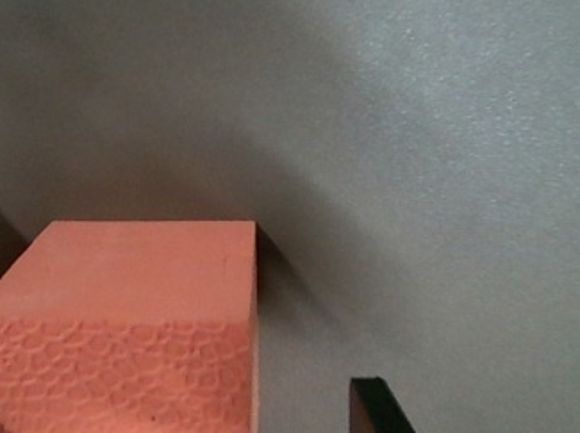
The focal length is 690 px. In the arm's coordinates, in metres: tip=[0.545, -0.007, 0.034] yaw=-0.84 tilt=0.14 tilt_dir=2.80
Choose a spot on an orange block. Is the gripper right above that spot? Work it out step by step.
Orange block: pixel (115, 337)
Where the gripper would land: (147, 390)
Offset right in the picture ≈ -0.001 m
Offset up in the picture ≈ 0.028 m
Picture right, in the arm's axes = (cos(yaw), sin(yaw)) = (cos(-0.84), sin(-0.84)) = (0.667, -0.745)
Picture up, in the arm's axes = (-sin(yaw), cos(yaw)) = (0.745, 0.667)
Move = offset right × picture right + offset up × picture up = -0.001 × (0.667, -0.745) + 0.028 × (0.745, 0.667) = (0.020, 0.019) m
Goal = tip + move = (0.545, -0.007) + (0.020, 0.019) = (0.565, 0.012) m
Length of the move = √(0.020² + 0.019²) = 0.028 m
Lined up (within 0.02 m)? 0.028 ≥ 0.02, so no
